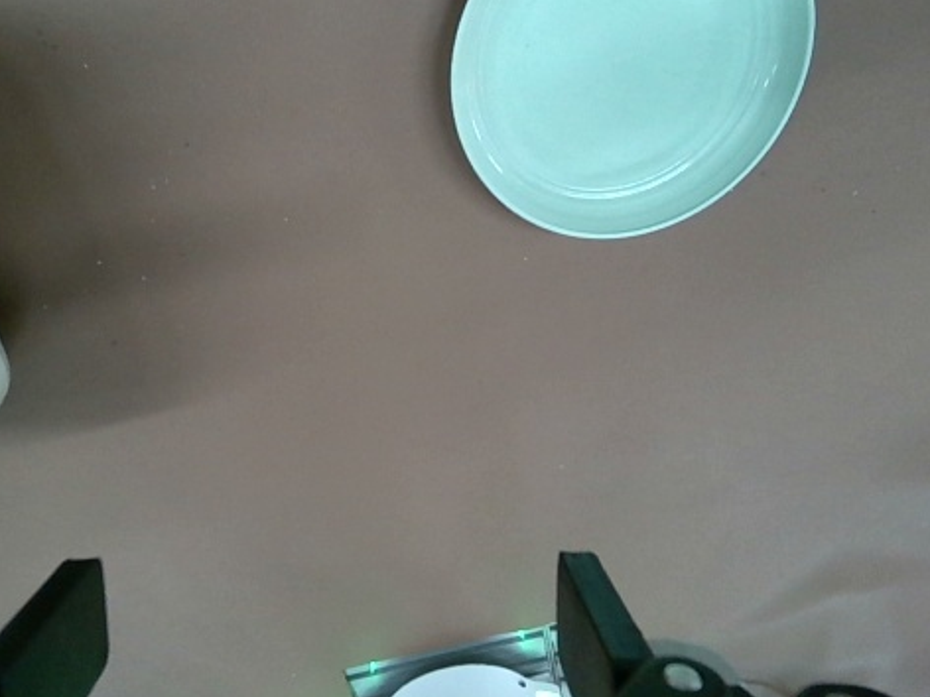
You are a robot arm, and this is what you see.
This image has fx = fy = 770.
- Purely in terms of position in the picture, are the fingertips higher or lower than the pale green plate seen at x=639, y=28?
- In the picture, the fingertips appear lower than the pale green plate seen at x=639, y=28.
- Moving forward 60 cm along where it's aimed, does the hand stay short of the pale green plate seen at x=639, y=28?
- No.
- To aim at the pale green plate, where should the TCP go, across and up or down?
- I'd say 14.8 cm to the right and 17.8 cm up.
